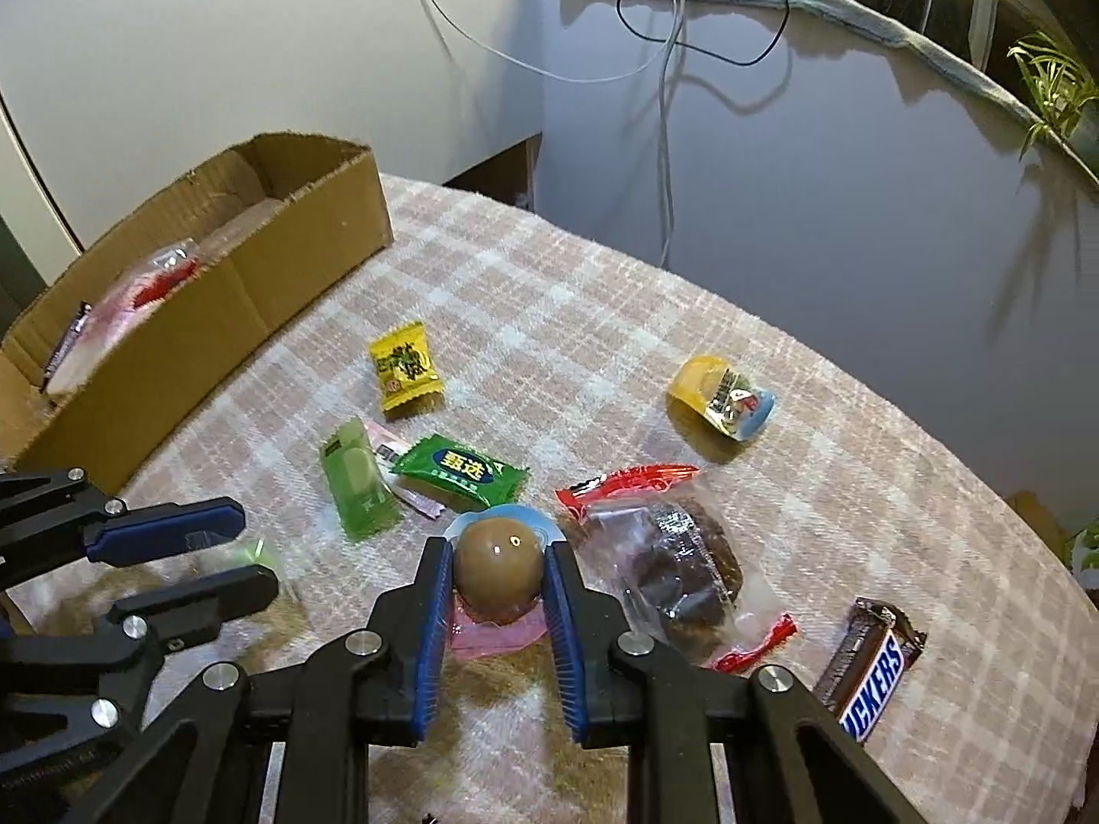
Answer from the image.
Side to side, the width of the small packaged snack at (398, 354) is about 2.4 cm.
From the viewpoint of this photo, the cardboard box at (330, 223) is 21.6 cm away.
